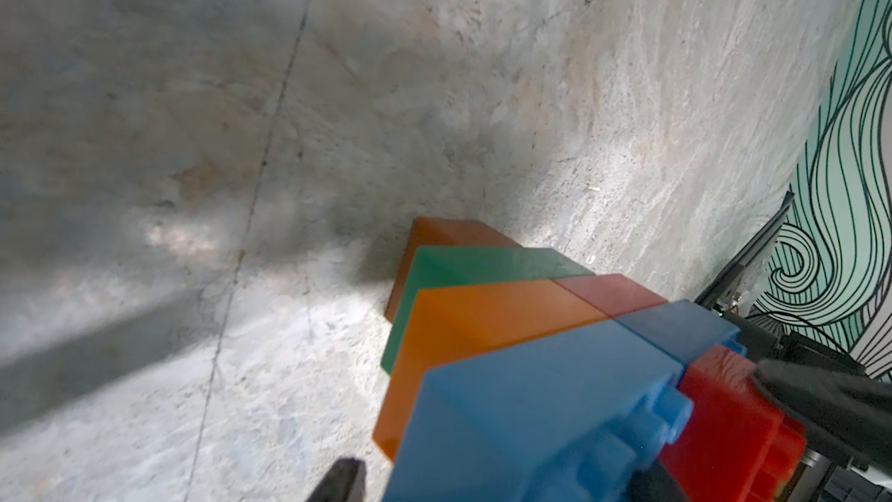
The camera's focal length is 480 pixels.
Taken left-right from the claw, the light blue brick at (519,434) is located 4mm to the right.
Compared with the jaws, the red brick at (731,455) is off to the right.
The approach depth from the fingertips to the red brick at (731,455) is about 5mm.
